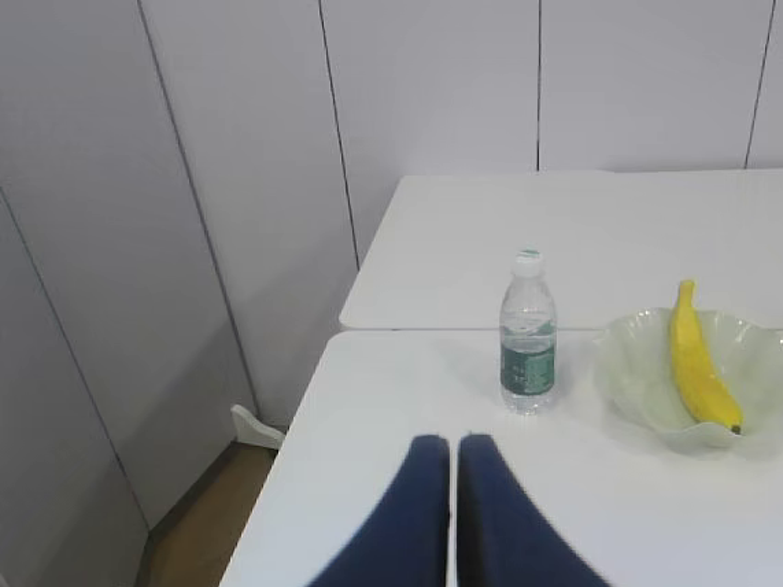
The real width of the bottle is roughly 5.4 centimetres.
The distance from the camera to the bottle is 65.5 centimetres.
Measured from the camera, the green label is 67.6 centimetres away.
